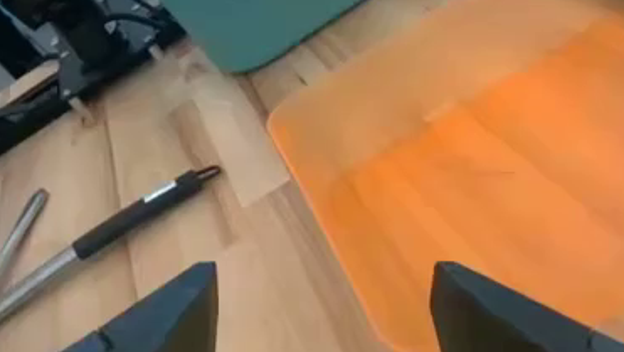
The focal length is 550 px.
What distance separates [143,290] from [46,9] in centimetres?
34.7

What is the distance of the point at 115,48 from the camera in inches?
23.76

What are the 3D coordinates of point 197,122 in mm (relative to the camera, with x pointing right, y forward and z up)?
(-103, 488, 48)

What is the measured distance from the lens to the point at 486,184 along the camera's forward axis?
1.047 ft

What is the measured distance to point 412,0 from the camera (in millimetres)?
472

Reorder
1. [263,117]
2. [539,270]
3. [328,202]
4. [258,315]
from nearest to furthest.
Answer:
[539,270] < [258,315] < [328,202] < [263,117]

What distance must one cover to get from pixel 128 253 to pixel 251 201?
0.10m

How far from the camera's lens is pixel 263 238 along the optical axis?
36.1 centimetres

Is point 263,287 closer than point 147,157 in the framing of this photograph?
Yes

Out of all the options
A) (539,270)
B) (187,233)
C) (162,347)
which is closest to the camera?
(162,347)

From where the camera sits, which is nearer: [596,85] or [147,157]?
[596,85]

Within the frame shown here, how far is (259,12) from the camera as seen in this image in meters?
0.46

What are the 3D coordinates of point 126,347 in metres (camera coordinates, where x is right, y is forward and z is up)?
(-0.023, 0.067, -0.021)

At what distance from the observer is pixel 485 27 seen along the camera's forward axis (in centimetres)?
35.0

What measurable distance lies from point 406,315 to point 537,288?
65 mm

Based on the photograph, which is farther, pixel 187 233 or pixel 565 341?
pixel 187 233

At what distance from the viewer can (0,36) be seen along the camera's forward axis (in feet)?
3.32

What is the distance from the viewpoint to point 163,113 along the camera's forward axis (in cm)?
52.1

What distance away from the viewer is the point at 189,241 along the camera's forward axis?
38.7 cm

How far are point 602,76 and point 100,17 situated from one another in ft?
1.60

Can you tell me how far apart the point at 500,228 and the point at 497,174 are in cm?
3.8

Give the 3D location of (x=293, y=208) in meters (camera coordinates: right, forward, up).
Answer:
(-0.013, 0.369, -0.022)

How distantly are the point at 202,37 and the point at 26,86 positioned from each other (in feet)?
1.18
